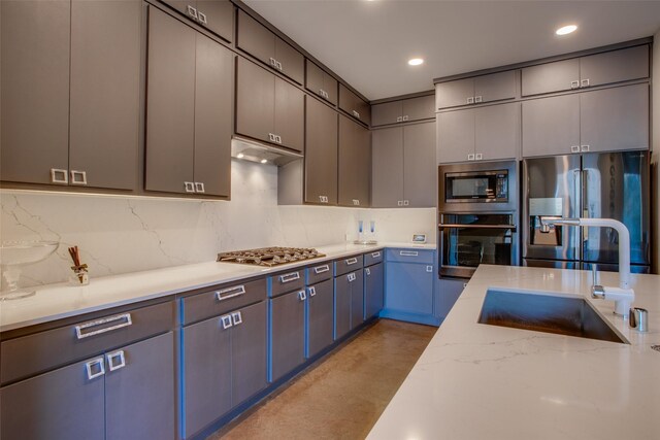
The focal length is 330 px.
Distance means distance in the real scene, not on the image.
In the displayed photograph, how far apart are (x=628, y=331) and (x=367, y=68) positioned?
10.1 ft

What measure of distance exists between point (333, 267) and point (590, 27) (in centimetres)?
288

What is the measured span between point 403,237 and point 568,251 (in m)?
1.92

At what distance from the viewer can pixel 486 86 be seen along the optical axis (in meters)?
3.47

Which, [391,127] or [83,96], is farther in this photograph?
[391,127]

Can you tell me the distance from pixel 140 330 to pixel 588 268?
135 inches

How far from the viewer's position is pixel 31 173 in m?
1.39

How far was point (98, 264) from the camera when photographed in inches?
74.4

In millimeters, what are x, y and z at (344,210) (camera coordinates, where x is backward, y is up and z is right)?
(-4574, 128, 206)

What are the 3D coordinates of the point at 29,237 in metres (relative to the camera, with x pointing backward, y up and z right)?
(-1.62, -0.09, -1.47)

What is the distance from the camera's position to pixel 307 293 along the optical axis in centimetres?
264

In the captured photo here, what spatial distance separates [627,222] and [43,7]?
4059 millimetres

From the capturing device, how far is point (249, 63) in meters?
2.43

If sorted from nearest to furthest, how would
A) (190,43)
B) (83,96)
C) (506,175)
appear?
1. (83,96)
2. (190,43)
3. (506,175)

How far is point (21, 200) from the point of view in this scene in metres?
1.61

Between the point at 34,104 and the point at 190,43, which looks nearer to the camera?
the point at 34,104

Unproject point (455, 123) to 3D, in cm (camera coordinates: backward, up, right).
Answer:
(-361, 105, 136)

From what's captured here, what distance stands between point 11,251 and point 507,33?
3.55 metres

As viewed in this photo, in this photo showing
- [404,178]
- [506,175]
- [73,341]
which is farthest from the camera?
[404,178]

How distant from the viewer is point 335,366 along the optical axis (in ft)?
9.25

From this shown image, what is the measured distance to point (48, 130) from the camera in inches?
56.4

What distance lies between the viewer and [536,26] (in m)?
2.65

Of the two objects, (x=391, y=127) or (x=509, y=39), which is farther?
(x=391, y=127)
